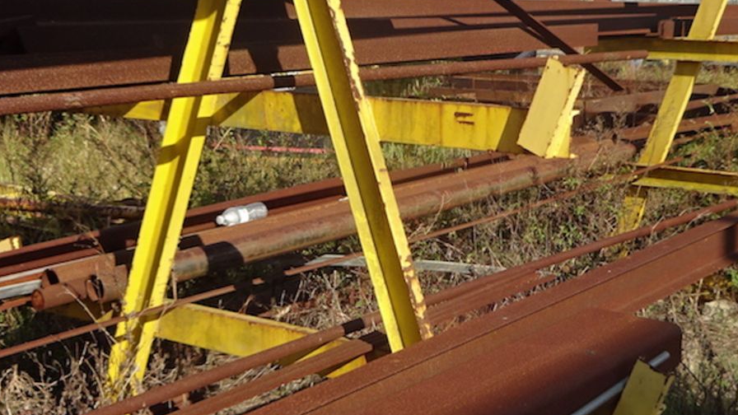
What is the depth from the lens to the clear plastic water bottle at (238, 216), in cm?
390.0
